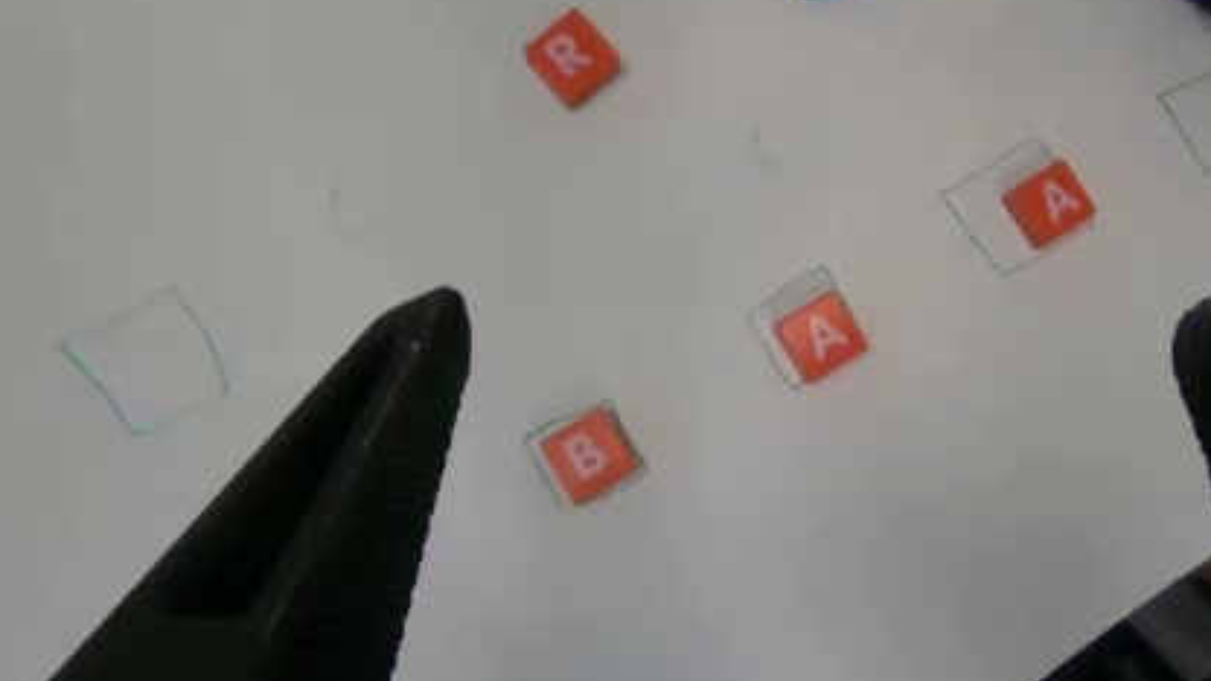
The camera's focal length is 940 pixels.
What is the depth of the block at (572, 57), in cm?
39.6
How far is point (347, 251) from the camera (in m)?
0.399
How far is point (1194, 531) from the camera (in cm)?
43.1
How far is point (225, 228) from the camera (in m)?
0.393
